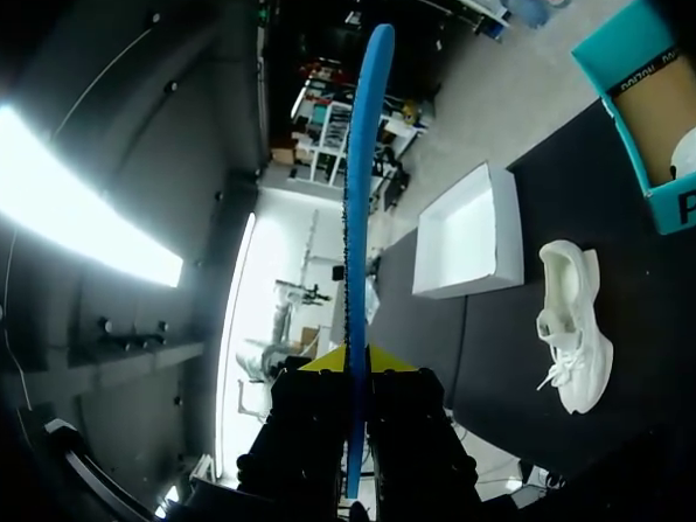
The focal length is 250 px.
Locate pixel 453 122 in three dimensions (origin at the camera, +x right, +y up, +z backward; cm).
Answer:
(120.4, 160.9, -234.6)

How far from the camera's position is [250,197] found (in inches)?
197.63

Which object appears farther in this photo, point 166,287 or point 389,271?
point 166,287

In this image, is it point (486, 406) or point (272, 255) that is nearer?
point (486, 406)

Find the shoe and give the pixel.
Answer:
(573, 327)

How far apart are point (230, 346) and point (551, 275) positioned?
516.4 cm

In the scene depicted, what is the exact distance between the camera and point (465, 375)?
1.836ft

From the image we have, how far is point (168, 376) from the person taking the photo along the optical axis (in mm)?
3351

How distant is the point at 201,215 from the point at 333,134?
2830mm

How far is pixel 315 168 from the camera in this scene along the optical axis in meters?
5.013

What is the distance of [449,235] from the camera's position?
0.797 m

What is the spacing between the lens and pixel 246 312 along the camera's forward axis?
180.99 inches

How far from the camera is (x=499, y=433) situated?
37.0 cm

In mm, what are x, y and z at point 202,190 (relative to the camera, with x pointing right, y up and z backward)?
(-2672, 1264, -3844)

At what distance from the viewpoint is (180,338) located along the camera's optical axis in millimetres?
3732

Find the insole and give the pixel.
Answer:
[364, 192]

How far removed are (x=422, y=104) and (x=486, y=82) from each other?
124.9 cm

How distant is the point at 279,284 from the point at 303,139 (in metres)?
3.260
